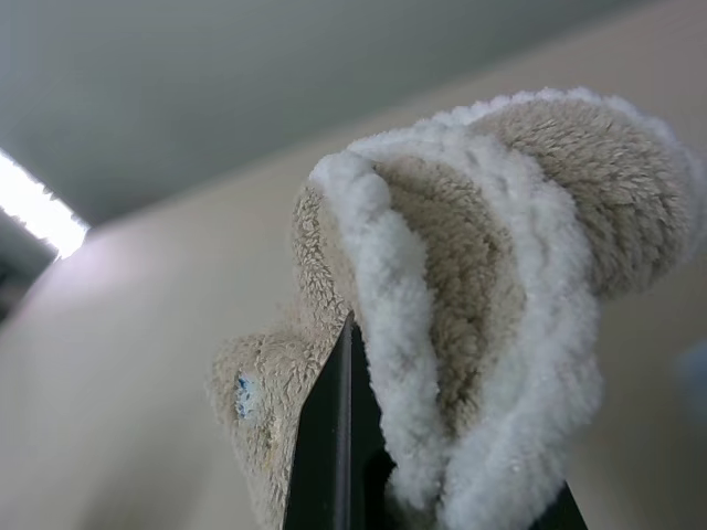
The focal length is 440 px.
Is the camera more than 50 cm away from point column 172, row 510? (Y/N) N
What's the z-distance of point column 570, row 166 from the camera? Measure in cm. Maybe 7.8 cm.
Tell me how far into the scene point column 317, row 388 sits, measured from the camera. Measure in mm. About 68 mm from the camera.
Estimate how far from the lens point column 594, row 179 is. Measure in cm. Somewhere near 7.5 cm.
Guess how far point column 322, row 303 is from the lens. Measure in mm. Its depth is about 116 mm.
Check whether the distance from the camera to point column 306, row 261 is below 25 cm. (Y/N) Y
